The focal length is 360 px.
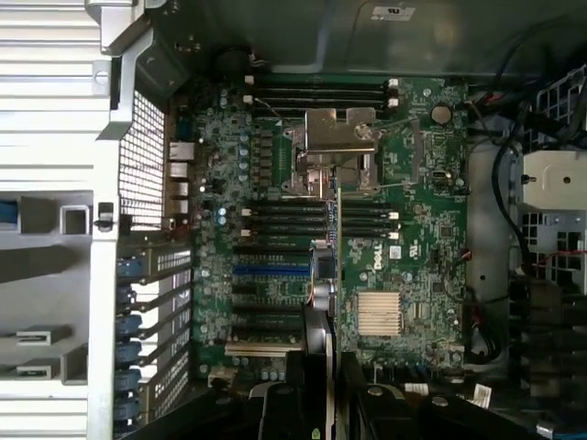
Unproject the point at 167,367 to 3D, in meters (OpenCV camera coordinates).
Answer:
(-0.109, 0.124, 0.312)

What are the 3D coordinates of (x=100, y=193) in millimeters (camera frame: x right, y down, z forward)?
(-123, -20, 229)

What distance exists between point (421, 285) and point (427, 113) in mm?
181

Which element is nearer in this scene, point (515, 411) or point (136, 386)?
point (136, 386)

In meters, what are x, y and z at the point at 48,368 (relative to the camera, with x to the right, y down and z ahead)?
(-0.256, 0.150, 0.373)

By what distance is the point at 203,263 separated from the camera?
0.38 metres

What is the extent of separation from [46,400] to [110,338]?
26.7 cm

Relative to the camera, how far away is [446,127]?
0.38m

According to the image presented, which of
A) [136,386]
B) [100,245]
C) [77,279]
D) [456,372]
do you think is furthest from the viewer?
[77,279]

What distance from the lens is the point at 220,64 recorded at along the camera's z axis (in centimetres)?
35.8

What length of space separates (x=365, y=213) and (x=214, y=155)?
16.9 cm

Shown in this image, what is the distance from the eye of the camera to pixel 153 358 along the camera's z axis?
28.7 centimetres

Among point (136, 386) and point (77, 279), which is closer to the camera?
point (136, 386)

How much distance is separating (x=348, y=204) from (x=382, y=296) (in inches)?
3.92

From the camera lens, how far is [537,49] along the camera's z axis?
0.32 meters

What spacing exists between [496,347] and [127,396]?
348mm

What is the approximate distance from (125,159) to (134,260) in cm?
7.4

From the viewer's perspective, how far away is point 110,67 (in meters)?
0.25

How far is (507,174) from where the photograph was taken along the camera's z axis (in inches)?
15.24

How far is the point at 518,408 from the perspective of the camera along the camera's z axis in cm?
31.5

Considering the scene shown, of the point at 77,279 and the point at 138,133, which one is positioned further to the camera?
the point at 77,279

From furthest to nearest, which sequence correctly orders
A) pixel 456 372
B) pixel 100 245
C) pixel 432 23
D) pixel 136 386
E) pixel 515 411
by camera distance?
1. pixel 456 372
2. pixel 515 411
3. pixel 432 23
4. pixel 136 386
5. pixel 100 245

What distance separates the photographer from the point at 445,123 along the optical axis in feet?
1.24
